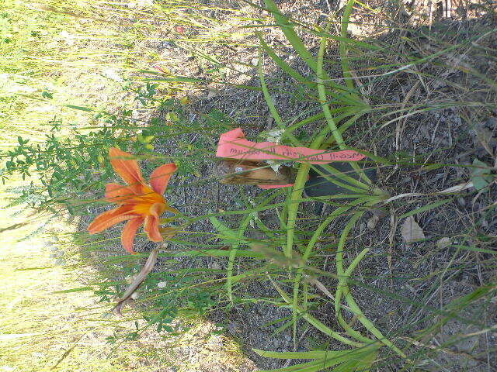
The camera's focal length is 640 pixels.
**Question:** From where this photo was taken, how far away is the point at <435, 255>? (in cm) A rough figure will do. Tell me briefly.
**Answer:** Close to 76 cm.

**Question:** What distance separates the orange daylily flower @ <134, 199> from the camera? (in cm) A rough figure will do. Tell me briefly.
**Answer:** That's 75 cm.

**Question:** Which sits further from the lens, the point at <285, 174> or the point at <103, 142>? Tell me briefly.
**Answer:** The point at <103, 142>.

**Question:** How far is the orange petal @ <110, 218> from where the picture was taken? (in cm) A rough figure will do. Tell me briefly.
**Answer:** Depth: 74 cm.

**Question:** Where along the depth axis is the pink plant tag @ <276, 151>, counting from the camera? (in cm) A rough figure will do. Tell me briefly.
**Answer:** It's about 72 cm away.

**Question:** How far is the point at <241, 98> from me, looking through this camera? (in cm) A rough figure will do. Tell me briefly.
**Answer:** It's roughly 108 cm from the lens.

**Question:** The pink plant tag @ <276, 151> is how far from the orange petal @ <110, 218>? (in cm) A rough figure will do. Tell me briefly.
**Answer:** It's about 21 cm.

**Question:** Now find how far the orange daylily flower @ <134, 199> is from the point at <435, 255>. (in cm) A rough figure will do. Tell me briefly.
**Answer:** 36 cm

